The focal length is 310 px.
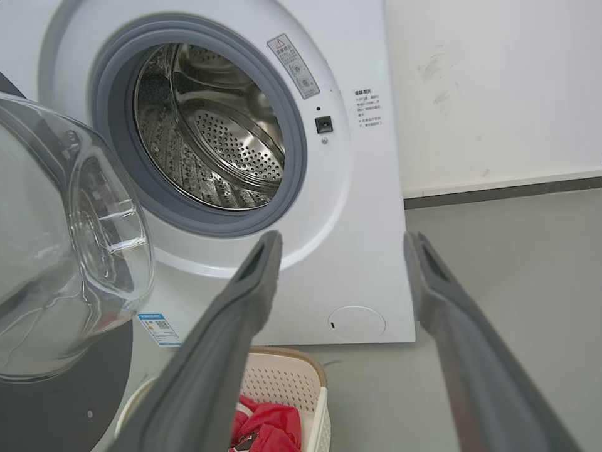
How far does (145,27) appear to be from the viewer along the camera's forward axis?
0.414 metres

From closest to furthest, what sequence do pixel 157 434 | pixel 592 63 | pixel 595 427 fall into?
pixel 157 434 < pixel 595 427 < pixel 592 63

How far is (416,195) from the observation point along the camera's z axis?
1.041m

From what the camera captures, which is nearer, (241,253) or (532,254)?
(241,253)

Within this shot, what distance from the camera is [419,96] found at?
0.887 meters

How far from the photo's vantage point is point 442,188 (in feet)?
3.309

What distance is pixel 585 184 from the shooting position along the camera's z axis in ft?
2.944

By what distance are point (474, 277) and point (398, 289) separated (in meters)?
0.332

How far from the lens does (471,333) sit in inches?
2.69

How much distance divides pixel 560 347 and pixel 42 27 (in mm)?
988

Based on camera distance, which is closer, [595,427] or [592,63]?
[595,427]

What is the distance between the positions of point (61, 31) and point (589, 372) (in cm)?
99.4

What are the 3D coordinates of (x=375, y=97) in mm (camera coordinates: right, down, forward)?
(92, -161, 377)

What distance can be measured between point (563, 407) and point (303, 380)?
1.442 feet

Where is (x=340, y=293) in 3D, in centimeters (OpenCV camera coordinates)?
(7.2, 12.5, 57.1)

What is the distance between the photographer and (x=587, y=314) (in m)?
0.567

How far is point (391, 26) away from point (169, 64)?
0.587 m

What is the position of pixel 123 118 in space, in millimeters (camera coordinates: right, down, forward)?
(-293, -179, 539)

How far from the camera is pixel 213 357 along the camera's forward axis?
2.76 inches

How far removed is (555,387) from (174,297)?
741 mm

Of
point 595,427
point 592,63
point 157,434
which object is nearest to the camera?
point 157,434

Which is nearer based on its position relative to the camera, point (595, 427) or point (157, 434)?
point (157, 434)

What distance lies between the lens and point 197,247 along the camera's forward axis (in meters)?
0.603
